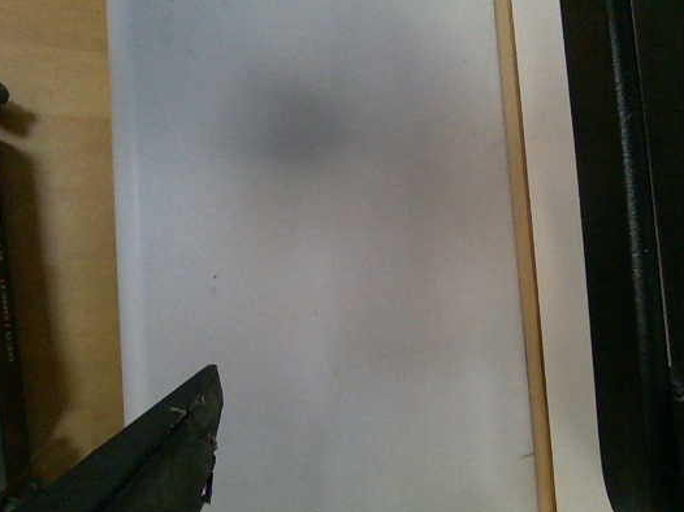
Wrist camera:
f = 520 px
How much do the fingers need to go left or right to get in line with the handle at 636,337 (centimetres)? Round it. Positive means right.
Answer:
4
